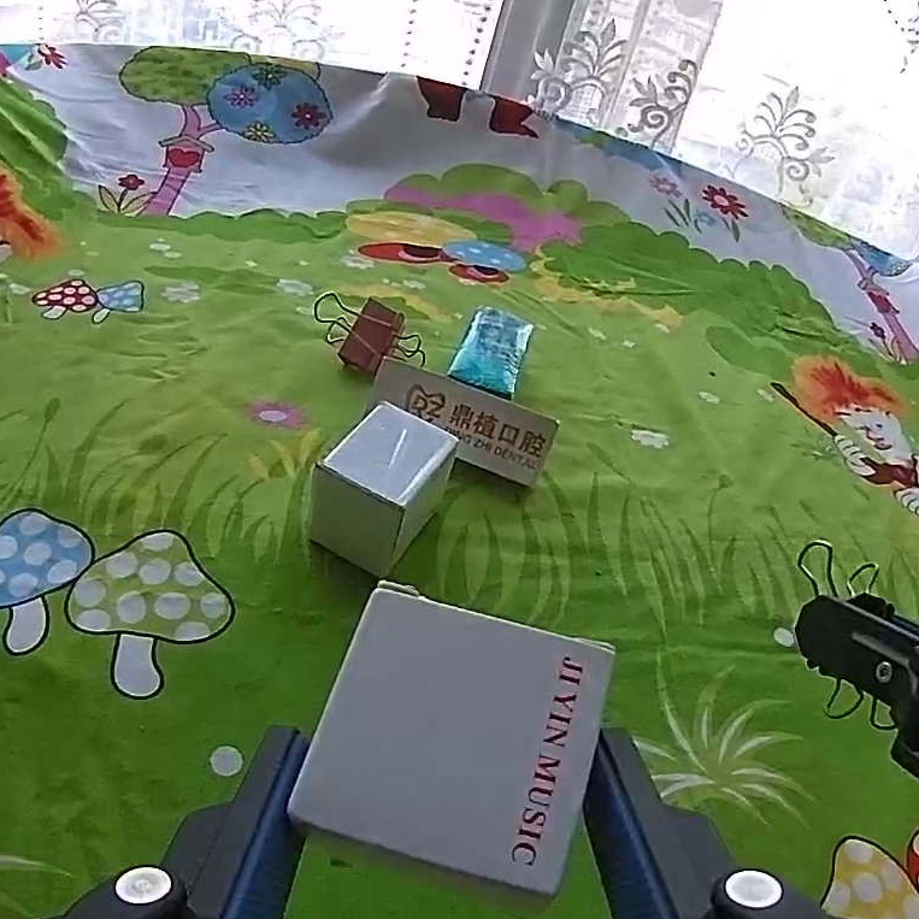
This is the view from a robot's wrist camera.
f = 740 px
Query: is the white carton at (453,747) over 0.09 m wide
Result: no
